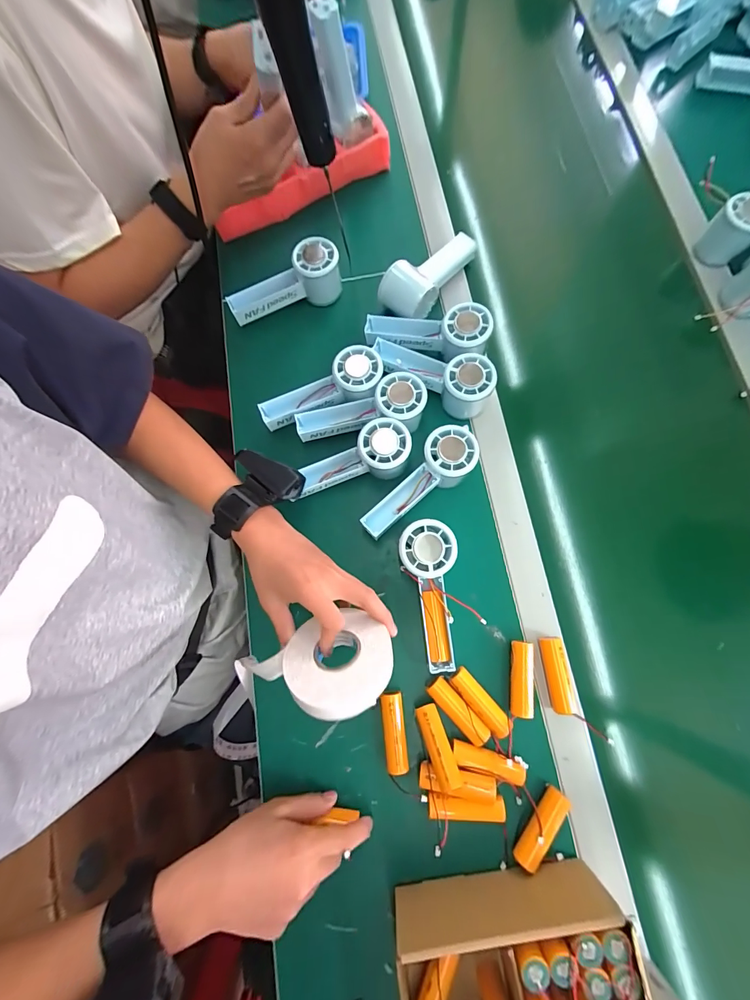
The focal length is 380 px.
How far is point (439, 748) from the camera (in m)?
0.358
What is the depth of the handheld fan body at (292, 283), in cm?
50.0
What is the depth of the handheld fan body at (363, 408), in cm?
43.9
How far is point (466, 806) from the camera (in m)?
0.356
